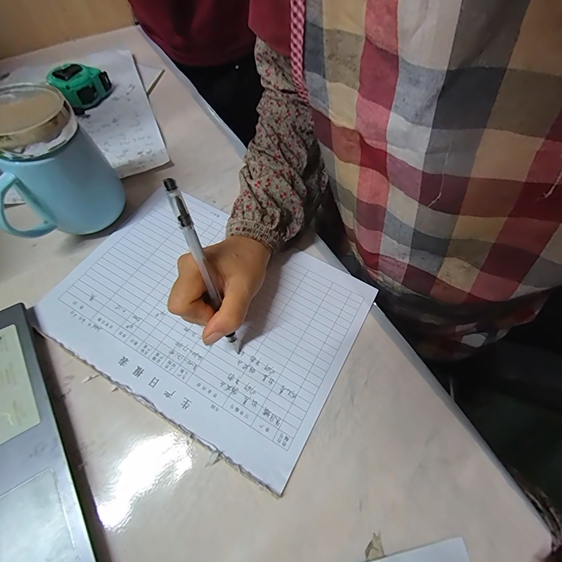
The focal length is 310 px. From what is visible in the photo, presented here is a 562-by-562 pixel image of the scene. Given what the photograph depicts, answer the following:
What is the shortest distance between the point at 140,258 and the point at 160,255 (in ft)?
0.07

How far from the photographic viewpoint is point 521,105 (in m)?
0.16

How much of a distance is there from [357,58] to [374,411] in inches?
10.70

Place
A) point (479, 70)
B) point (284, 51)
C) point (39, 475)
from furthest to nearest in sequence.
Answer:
1. point (284, 51)
2. point (39, 475)
3. point (479, 70)

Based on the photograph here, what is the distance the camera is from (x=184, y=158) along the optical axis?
40.8 centimetres

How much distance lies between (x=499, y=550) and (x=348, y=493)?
0.385 feet

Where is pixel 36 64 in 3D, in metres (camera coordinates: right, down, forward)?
(-0.398, -0.351, 0.501)

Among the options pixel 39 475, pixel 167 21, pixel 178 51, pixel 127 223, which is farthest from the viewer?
pixel 178 51

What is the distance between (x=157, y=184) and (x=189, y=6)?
28.7cm

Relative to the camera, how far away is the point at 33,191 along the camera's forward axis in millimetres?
300

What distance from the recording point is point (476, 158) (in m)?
0.19

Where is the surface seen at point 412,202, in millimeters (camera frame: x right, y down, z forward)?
(101, -60, 237)

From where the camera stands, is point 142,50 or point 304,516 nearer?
point 304,516

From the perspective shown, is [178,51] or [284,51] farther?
[178,51]

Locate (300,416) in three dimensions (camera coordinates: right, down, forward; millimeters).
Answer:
(17, 118, 268)

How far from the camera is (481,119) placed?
0.577 ft

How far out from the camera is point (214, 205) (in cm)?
37.7

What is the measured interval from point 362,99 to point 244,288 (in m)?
0.16

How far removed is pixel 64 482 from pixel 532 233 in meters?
0.39

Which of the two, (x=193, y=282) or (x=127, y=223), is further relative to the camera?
(x=127, y=223)

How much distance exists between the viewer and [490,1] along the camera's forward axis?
0.454 feet

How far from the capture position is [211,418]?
0.867 ft

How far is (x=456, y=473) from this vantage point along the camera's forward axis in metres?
0.26
